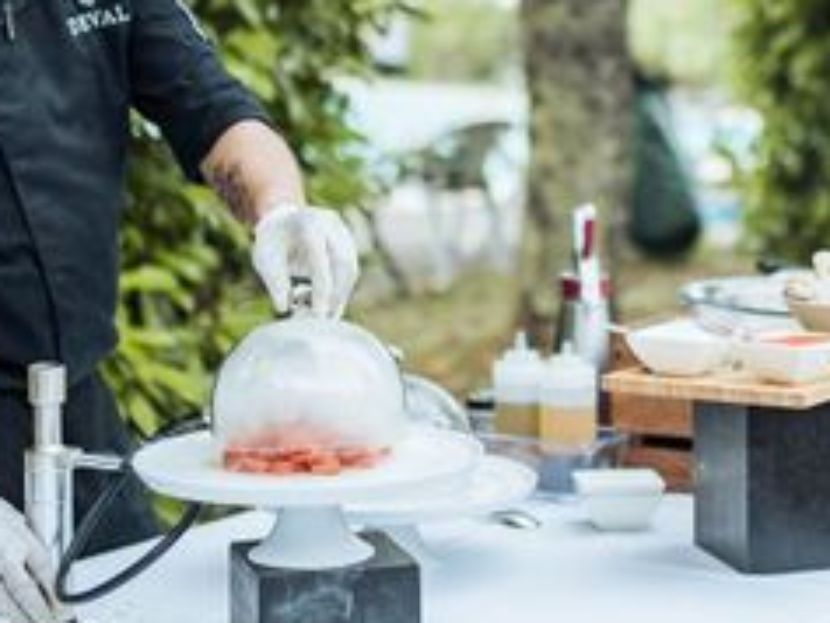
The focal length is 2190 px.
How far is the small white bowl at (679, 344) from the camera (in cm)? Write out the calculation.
Endpoints: (625, 342), (733, 342)
True span ≈ 13.4 cm
Span in the image = 733 − 625 = 108 px
Distance = focal length × true span / span in the image = 2190 × 13.4 / 108 = 271.7 cm
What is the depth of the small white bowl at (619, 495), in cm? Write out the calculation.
Endpoints: (574, 492), (666, 492)
True span ≈ 11.5 cm
Span in the image = 666 − 574 = 92 px
Distance = focal length × true span / span in the image = 2190 × 11.5 / 92 = 273.8 cm
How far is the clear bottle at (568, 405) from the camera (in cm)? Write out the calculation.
Endpoints: (566, 344), (566, 453)
True span ≈ 14.3 cm
Span in the image = 453 − 344 = 109 px
Distance = focal length × true span / span in the image = 2190 × 14.3 / 109 = 287.3 cm
